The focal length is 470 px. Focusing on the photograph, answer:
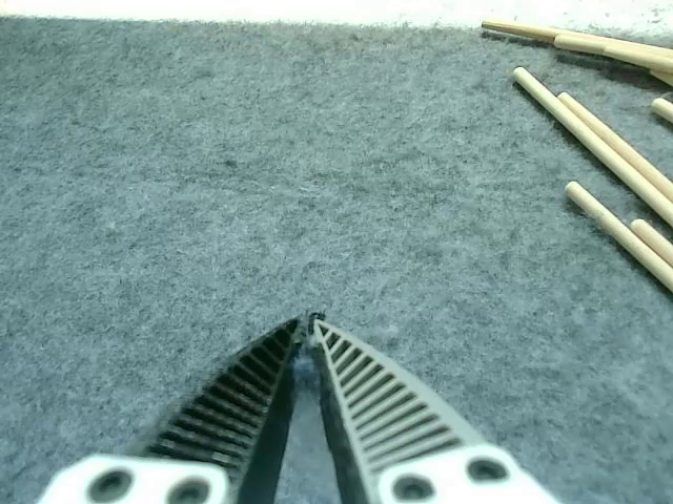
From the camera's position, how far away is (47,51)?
0.964 feet

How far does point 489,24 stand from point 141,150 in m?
0.183

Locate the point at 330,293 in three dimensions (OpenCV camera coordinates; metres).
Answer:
(-0.002, 0.016, 0.186)

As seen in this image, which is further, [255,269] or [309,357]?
[255,269]

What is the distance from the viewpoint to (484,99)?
214mm

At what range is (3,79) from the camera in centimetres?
28.9

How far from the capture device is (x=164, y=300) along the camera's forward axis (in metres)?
0.199

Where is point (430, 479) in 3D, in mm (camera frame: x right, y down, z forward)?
(14, 35, 73)

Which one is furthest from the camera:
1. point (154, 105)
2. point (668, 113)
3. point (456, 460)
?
point (154, 105)

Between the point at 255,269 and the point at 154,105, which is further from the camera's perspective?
the point at 154,105

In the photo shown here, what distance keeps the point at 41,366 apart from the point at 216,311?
7.6 centimetres

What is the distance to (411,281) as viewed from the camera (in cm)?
18.2

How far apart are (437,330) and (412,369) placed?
1.7 cm

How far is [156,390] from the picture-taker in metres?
0.182

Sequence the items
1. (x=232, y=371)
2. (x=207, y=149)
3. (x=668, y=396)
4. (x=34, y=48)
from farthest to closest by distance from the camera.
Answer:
(x=34, y=48) → (x=207, y=149) → (x=668, y=396) → (x=232, y=371)

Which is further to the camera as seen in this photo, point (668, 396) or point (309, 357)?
point (668, 396)

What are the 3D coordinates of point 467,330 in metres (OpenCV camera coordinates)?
(0.047, 0.028, 0.170)

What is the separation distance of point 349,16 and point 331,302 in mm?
164

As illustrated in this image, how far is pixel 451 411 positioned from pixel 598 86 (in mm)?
179

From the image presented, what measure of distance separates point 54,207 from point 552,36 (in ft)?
0.818

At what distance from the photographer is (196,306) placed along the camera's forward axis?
19.5 centimetres

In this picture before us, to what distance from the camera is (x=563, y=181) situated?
0.189 meters

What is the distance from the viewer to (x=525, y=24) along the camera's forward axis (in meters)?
0.224
